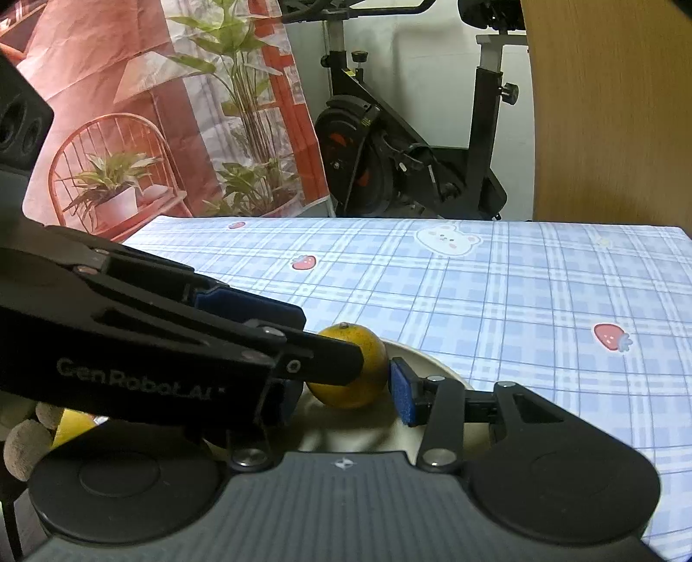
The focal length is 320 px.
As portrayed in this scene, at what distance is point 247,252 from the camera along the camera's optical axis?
370 millimetres

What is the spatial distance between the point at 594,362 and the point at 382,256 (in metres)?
0.203

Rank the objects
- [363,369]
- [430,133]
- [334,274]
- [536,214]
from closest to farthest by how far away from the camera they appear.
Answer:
[363,369], [334,274], [536,214], [430,133]

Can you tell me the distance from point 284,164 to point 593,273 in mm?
1065

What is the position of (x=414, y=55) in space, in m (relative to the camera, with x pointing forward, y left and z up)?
(1.012, -0.274, 0.895)

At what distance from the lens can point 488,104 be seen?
25.76 inches

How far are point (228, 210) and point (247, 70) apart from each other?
493mm

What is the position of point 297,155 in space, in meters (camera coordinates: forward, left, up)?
(1.111, 0.168, 0.473)

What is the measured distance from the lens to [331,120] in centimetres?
111.9

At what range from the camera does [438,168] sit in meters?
0.875

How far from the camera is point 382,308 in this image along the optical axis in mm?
243

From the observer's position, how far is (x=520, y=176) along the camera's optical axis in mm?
971

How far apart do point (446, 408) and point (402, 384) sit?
3.6cm

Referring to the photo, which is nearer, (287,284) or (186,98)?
(287,284)

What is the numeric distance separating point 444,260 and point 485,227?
0.074 m

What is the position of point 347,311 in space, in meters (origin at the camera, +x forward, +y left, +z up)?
(0.249, -0.003, -0.020)

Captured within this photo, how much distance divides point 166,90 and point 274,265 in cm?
84.8

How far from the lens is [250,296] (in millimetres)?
160

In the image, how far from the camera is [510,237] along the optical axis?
0.282 m

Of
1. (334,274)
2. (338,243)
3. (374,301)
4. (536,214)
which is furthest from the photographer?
(536,214)

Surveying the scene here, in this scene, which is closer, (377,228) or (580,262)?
(580,262)

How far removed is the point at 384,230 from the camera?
33.8cm

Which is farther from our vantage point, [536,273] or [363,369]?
[536,273]
